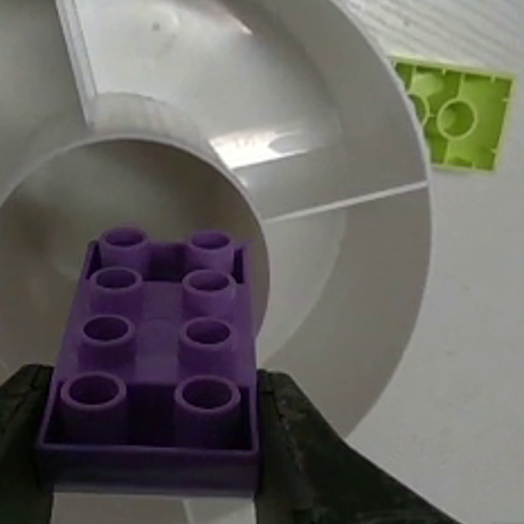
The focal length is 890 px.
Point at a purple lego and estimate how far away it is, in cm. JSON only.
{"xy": [151, 390], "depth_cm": 14.0}
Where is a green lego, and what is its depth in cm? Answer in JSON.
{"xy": [462, 104], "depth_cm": 27.9}
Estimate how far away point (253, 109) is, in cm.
27.9
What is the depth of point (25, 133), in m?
0.270
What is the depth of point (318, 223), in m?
0.286
